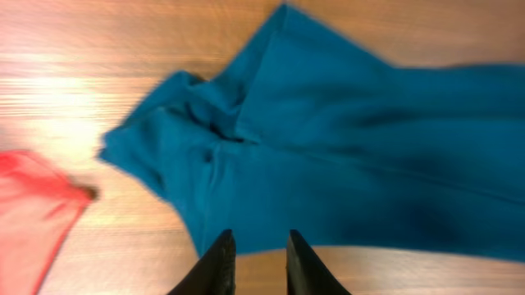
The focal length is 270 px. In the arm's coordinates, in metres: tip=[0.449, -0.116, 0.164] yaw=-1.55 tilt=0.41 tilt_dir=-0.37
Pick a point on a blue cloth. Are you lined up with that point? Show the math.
Blue cloth: at (340, 147)
Where the gripper would land: (233, 170)
Gap right in the image ~ 0.106 m
Gap up in the image ~ 0.023 m
Image right, in the arm's axes = (cos(yaw), sin(yaw)) = (cos(-1.55), sin(-1.55)) = (0.021, -1.000)
Image up, in the arm's axes = (-sin(yaw), cos(yaw)) = (1.000, 0.021)
Move = gap right * image right + gap up * image up = 0.106 * (0.021, -1.000) + 0.023 * (1.000, 0.021) = (0.025, -0.106) m
Goal = tip + move = (0.449, -0.116) + (0.025, -0.106) = (0.474, -0.222) m
Distance to move = sqrt(0.025**2 + (-0.106)**2) = 0.109 m
Lined up (within 0.02 m)? 0.109 >= 0.02, so no
